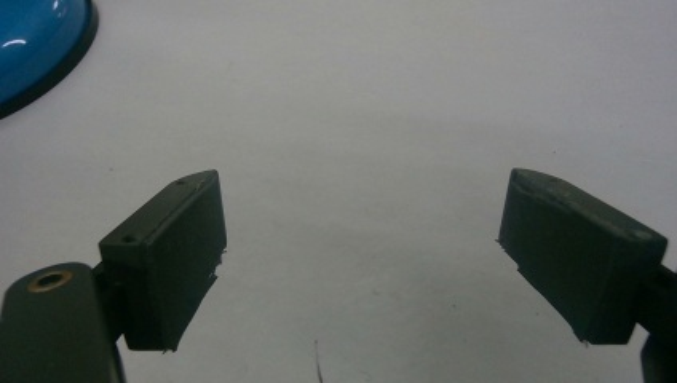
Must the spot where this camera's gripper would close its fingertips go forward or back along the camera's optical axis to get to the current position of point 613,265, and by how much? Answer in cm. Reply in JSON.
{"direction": "back", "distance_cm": 4.7}

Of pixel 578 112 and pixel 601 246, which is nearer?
pixel 601 246

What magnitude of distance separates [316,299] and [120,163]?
0.384ft

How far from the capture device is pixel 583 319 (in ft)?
0.23

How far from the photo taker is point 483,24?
19.6cm

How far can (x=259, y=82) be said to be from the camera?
0.19 m

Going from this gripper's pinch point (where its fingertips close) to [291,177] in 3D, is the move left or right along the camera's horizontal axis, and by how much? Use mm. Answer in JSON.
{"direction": "left", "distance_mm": 30}

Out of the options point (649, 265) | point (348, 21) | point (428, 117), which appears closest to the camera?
point (649, 265)

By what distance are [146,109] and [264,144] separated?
0.07m

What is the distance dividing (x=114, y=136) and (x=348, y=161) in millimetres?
121

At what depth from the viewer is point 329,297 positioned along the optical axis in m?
0.13

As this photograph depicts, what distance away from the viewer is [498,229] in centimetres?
13.9

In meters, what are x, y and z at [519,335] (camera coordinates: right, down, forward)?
(0.063, 0.050, 0.119)

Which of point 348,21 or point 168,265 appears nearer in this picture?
point 168,265

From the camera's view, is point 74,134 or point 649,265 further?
point 74,134

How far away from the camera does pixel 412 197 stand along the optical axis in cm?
14.8

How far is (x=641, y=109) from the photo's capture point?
0.16m

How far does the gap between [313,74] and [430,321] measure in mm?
134

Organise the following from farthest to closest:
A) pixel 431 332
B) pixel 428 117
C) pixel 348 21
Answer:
1. pixel 348 21
2. pixel 428 117
3. pixel 431 332

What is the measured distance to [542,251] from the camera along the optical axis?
0.267 ft

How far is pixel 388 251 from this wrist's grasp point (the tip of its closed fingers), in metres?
0.03

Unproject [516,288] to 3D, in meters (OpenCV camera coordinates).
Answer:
(0.066, 0.036, 0.127)

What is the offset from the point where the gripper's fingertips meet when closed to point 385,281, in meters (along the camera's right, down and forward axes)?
(0.009, 0.028, 0.019)

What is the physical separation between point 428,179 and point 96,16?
237 millimetres

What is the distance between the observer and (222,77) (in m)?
0.19

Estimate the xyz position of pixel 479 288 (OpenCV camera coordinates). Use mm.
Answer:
(52, 36, 128)

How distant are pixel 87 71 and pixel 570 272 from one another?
0.25 metres
